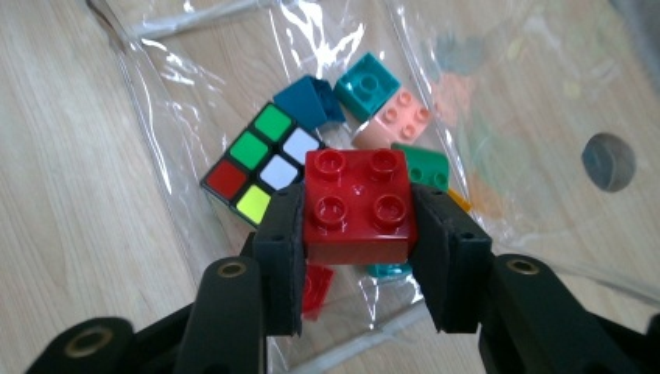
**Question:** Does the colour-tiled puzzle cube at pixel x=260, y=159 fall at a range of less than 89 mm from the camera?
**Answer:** no

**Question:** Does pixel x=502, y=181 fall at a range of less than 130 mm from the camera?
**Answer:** no

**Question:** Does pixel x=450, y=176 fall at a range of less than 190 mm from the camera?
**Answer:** no

